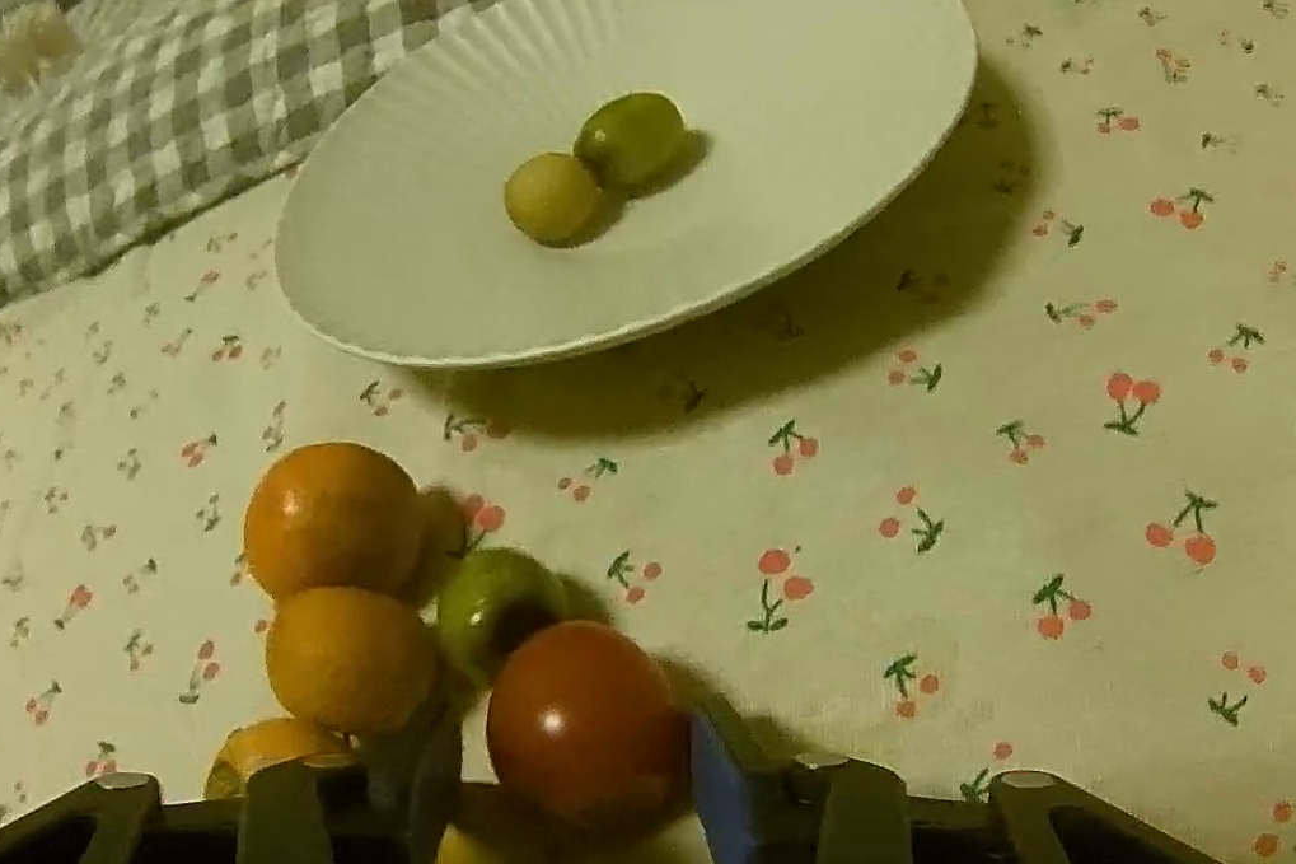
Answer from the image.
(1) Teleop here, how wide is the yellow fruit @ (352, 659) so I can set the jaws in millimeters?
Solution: 35
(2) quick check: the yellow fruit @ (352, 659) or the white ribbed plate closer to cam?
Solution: yellow fruit
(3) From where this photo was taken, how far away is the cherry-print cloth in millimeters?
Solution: 160
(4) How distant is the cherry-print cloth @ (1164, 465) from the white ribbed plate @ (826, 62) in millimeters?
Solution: 160
